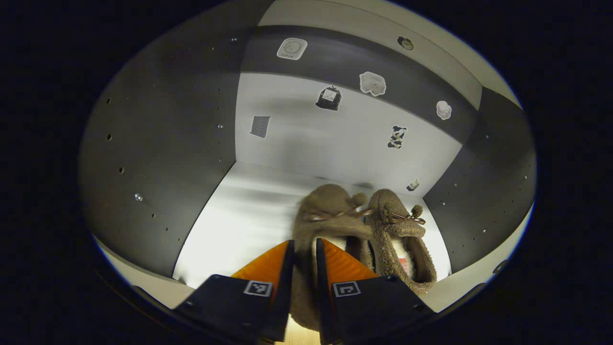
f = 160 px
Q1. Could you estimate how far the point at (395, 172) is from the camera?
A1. around 296 millimetres

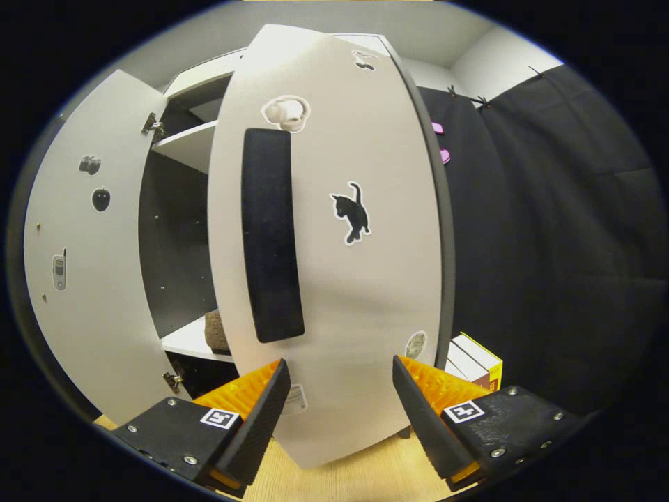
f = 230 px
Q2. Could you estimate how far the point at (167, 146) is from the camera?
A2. around 320 millimetres

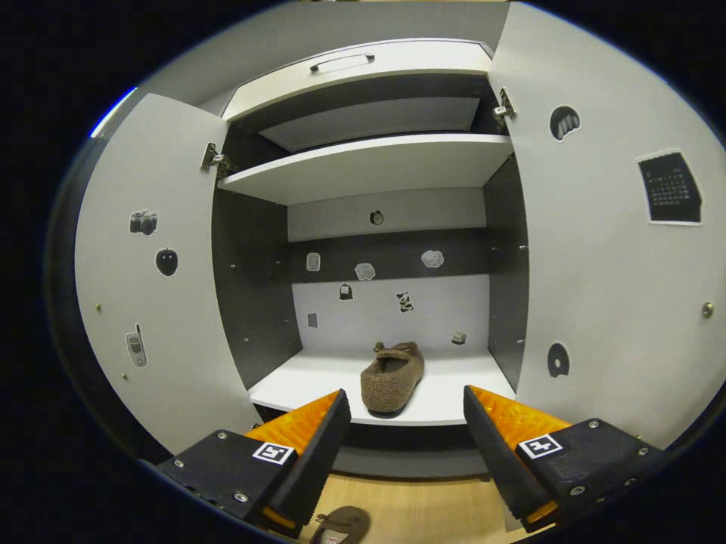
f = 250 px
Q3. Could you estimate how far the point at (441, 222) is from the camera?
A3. around 539 millimetres

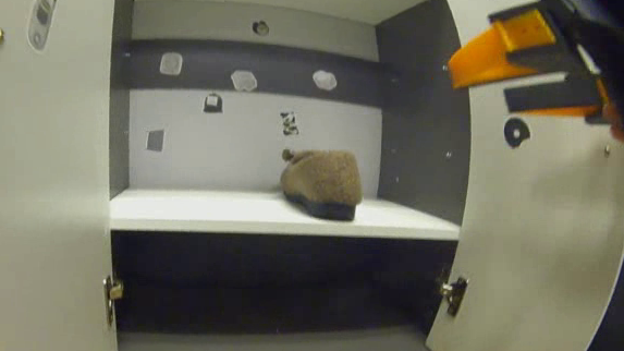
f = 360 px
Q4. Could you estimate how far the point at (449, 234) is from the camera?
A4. around 460 millimetres

